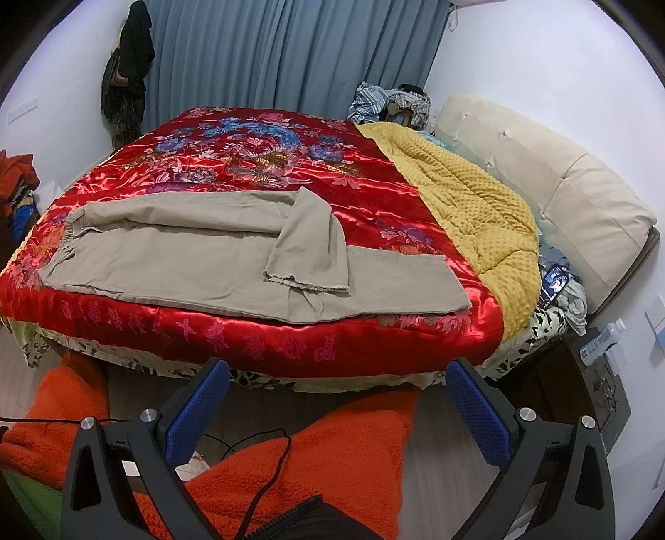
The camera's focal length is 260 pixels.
**Question:** At which pixel can you see the yellow blanket, and how far away, in mm? Write "N/A" for anything that's not in the picture.
**Answer:** (470, 200), 852 mm

**Question:** Next: the spot at (300, 158) or the spot at (133, 398), which is closer to the camera?
**Answer:** The spot at (133, 398).

**Question:** How far is the spot at (498, 118) from where the picture was taken?
**Answer:** ~959 mm.

